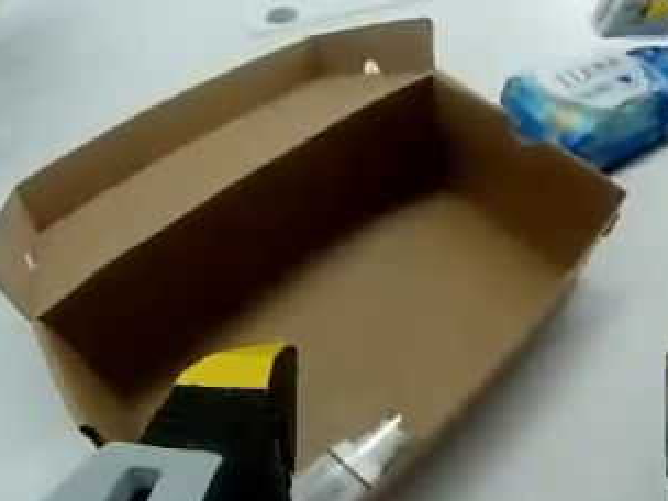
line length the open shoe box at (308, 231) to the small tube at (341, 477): 158 millimetres
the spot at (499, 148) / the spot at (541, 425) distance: 176 millimetres
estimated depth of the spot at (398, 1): 519 millimetres
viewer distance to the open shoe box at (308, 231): 308 millimetres
